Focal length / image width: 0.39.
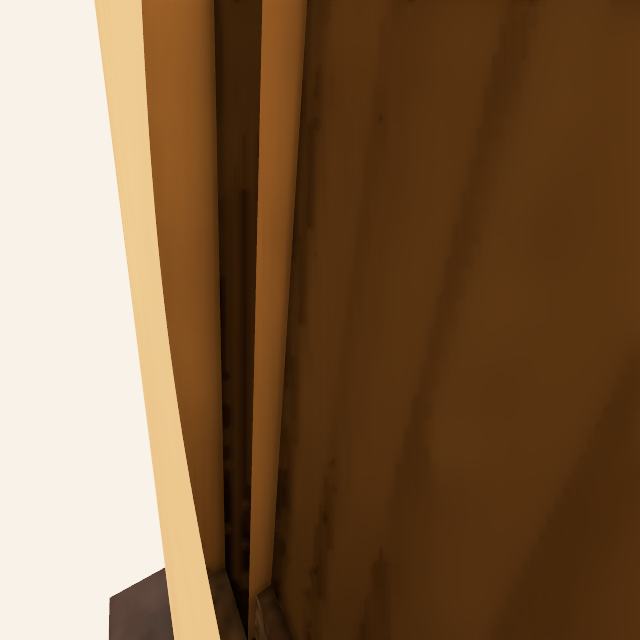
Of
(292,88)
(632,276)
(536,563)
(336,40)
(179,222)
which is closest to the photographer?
(632,276)

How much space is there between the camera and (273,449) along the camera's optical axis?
0.906 feet

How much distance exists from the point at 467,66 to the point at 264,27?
135 millimetres

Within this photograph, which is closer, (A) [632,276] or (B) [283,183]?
(A) [632,276]

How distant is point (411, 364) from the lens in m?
0.135

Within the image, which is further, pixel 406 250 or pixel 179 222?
pixel 179 222

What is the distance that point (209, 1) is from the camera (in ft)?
0.715

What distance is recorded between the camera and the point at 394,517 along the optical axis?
155 mm

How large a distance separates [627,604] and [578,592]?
0.012 m

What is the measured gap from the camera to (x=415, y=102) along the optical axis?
0.118m

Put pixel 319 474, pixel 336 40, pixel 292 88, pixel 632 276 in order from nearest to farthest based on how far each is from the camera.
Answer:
pixel 632 276, pixel 336 40, pixel 292 88, pixel 319 474

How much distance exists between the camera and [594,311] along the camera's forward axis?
79 millimetres

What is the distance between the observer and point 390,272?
13.9 centimetres

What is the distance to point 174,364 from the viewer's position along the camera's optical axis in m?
0.291

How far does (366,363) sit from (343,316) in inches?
1.32

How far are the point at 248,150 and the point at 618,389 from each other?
23.1 centimetres

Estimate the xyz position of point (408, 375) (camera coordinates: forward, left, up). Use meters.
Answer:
(0.137, -0.045, -0.028)

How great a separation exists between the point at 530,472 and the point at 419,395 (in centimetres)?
4.8

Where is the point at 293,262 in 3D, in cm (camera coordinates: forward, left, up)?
(21.8, 2.2, 4.7)

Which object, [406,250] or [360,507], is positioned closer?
[406,250]

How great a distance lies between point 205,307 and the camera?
291 mm

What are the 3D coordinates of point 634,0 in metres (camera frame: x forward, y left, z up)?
(0.068, -0.079, 0.081)

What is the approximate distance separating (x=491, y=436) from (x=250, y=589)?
0.389 metres
